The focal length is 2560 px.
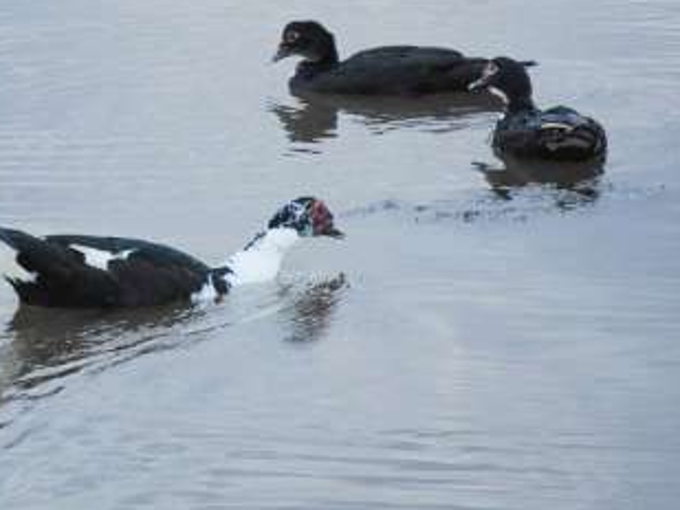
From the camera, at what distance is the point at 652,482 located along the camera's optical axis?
9.46m

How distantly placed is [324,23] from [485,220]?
227 inches

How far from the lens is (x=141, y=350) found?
38.2ft

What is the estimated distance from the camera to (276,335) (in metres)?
11.7

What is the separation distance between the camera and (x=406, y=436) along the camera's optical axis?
33.0 feet

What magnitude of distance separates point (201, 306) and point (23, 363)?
1.10 metres

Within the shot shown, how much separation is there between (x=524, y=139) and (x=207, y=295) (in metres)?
3.14

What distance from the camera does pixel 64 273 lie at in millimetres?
11973

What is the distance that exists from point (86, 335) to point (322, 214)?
5.04 feet

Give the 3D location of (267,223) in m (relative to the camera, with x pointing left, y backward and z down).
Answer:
(0.38, -13.44, -0.17)

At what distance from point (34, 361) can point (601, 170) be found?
424 centimetres

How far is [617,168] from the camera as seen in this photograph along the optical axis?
14513mm

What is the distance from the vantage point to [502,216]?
45.0 feet

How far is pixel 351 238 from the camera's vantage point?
43.6 ft

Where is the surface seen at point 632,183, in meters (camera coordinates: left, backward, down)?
(-1.62, -14.15, -0.40)

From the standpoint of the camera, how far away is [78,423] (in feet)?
34.7

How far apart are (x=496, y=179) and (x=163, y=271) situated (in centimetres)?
320

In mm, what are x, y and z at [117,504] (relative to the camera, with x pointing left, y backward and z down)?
(829, -9570, 931)
